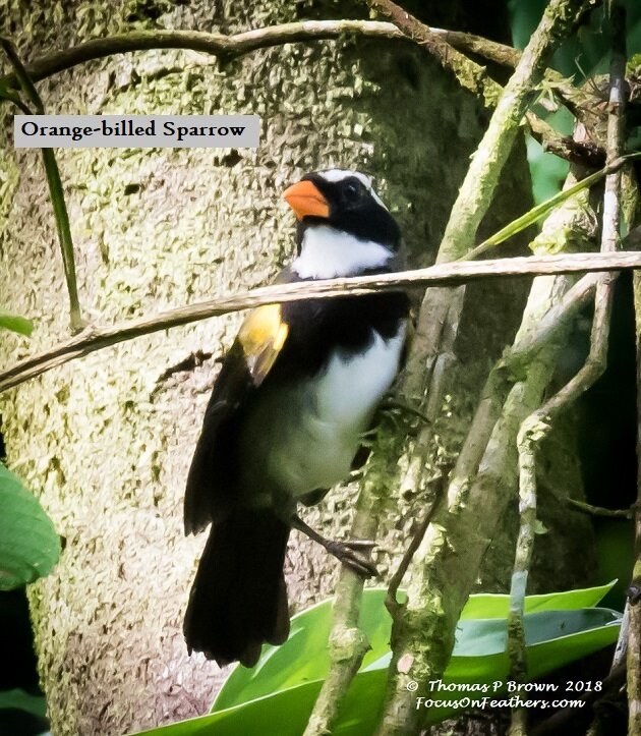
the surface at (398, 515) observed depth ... 409 mm
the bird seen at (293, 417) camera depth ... 418 mm
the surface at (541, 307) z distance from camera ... 409 mm
